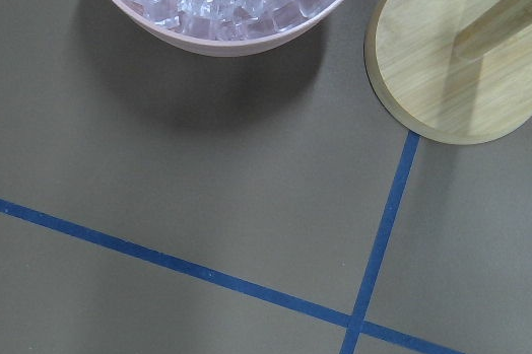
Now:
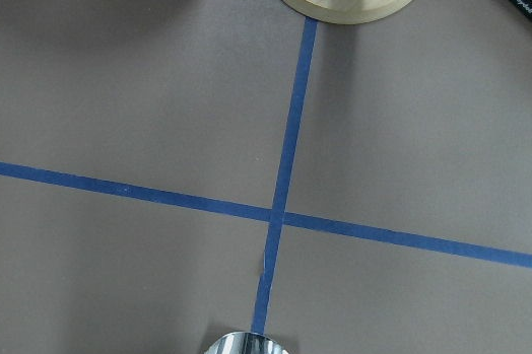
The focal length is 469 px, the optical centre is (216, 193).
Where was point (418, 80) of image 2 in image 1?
[511, 209]
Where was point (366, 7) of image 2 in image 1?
[471, 132]
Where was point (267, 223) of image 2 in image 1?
[345, 329]
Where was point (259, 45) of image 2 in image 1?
[360, 151]
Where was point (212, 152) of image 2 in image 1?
[300, 250]
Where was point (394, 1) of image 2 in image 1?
[499, 130]
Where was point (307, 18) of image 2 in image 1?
[410, 132]
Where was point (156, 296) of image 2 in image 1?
out of view
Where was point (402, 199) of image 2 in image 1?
[480, 324]
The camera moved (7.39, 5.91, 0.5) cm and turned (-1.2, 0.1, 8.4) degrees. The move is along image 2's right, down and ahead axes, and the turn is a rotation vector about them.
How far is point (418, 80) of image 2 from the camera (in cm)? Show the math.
Match in image 1: (511, 209)
Lens distortion: small
Without the rotation = (511, 209) rotated by (1.2, -0.1, -8.4) degrees = (508, 156)
Disparity in x = 508 − 418 = 90 px
Pixels from centre = 508 − 216 = 292 px
Depth = (focal length × move right − pixels from centre × move ahead) / disparity = (469 × 7.39 − 292 × 0.5) / 90 = (3465.91 − 146) / 90 = 3319.91 / 90 = 36.9 cm
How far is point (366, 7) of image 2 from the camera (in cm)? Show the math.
Match in image 1: (471, 132)
Lens distortion: small
Without the rotation = (471, 132) rotated by (1.2, -0.1, -8.4) degrees = (459, 85)
Disparity in x = 459 − 366 = 93 px
Pixels from centre = 459 − 216 = 243 px
Depth = (focal length × move right − pixels from centre × move ahead) / disparity = (469 × 7.39 − 243 × 0.5) / 93 = (3465.91 − 121.5) / 93 = 3344.41 / 93 = 36.0 cm
